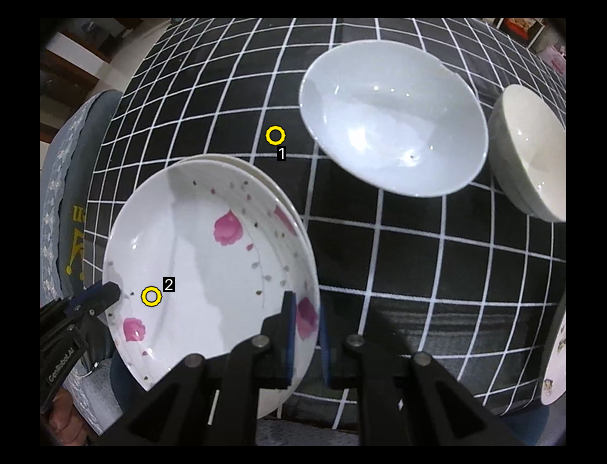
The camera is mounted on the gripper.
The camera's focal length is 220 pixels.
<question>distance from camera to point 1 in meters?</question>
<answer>0.155 meters</answer>
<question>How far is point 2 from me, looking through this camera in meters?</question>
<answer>0.132 meters</answer>
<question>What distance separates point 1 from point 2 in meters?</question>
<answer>0.155 meters</answer>
